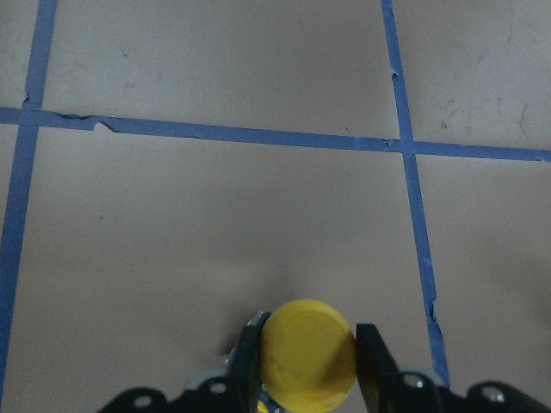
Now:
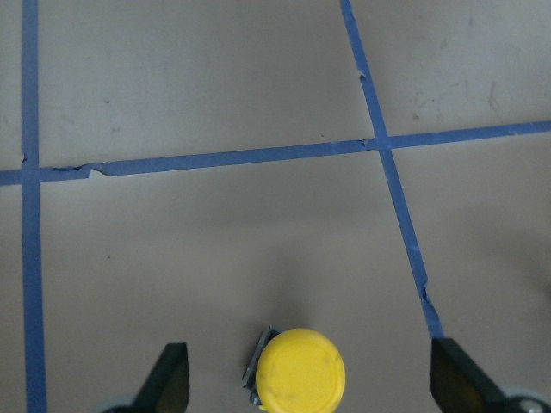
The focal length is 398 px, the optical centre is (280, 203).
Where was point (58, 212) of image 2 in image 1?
[54, 162]
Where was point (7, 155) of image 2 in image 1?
[8, 91]
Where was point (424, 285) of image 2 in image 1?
[432, 301]
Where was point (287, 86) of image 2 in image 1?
[316, 71]
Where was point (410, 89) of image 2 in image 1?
[441, 97]
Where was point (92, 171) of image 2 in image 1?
[98, 124]
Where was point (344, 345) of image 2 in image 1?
hidden
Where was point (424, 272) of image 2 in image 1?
[434, 287]
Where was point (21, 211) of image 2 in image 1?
[14, 153]
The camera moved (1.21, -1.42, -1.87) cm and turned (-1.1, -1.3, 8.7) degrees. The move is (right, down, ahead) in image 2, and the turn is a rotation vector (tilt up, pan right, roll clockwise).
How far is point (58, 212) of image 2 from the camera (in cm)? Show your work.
Match in image 1: (54, 162)
Lens distortion: small
Corrected for the turn = (54, 162) rotated by (1.1, 1.3, -8.7) degrees = (61, 188)
Parallax in y = 188 − 212 = -24 px
Pixels from centre = 188 − 203 = -15 px
Depth = (focal length × move down − pixels from centre × move ahead) / parallax = (398 × (-1.42) − (-15) × (-1.87)) / (-24) = (-565.16 − 28.05) / (-24) = -593.21 / (-24) = 24.7 cm
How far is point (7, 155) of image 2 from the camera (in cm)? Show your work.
Match in image 1: (8, 91)
Lens distortion: small
Corrected for the turn = (8, 91) rotated by (1.1, 1.3, -8.7) degrees = (6, 126)
Parallax in y = 126 − 155 = -29 px
Pixels from centre = 126 − 203 = -77 px
Depth = (focal length × move down − pixels from centre × move ahead) / parallax = (398 × (-1.42) − (-77) × (-1.87)) / (-29) = (-565.16 − 143.99) / (-29) = -709.15 / (-29) = 24.5 cm
